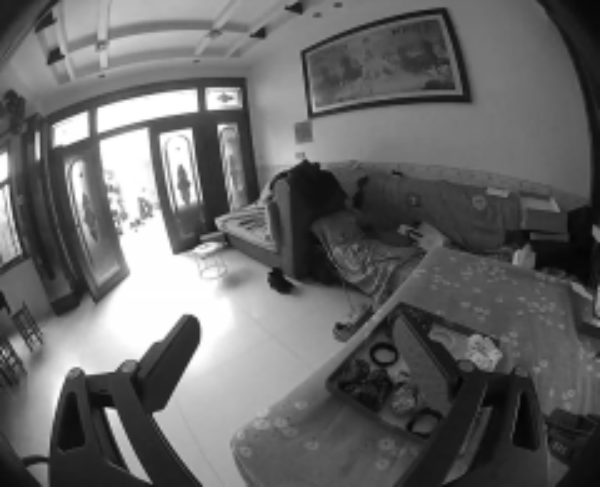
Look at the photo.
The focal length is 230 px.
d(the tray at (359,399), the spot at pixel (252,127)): 4.00 m
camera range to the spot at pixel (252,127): 3.45 m
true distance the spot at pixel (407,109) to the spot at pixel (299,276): 1.89 m
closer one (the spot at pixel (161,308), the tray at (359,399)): the tray at (359,399)
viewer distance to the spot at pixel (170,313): 1.81 m
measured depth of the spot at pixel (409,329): 0.09 m
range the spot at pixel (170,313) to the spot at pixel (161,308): 0.17 m
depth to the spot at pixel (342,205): 2.10 m
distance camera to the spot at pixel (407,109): 1.66 m
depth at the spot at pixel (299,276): 2.12 m
